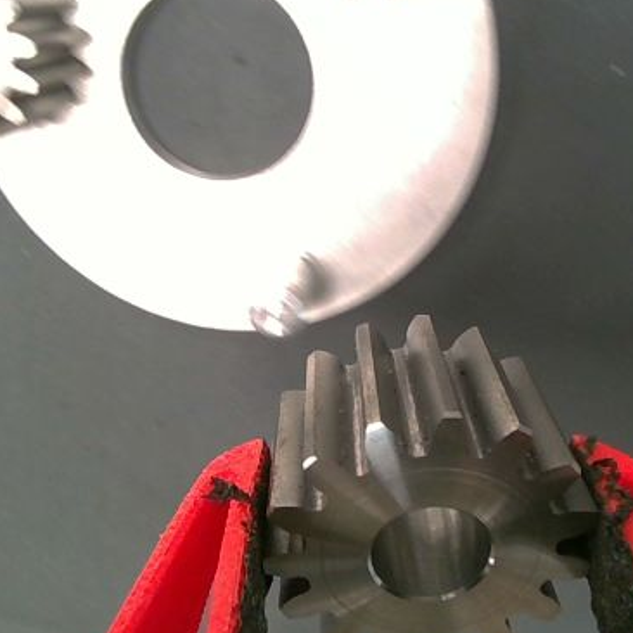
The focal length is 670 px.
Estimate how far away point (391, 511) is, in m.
0.080
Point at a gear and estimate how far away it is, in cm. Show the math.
Position in the image: (431, 504)
Edges: (271, 485), (591, 496)
Size in pixels = √((591 − 271)² + (496 − 485)²) = 320 px
Physical size ≈ 3.9 cm
Distance from the camera = focal length × physical size ÷ size in pixels = 670 × 3.9 ÷ 320 = 8.2 cm
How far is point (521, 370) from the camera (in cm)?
9.5
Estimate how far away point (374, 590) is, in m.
0.085
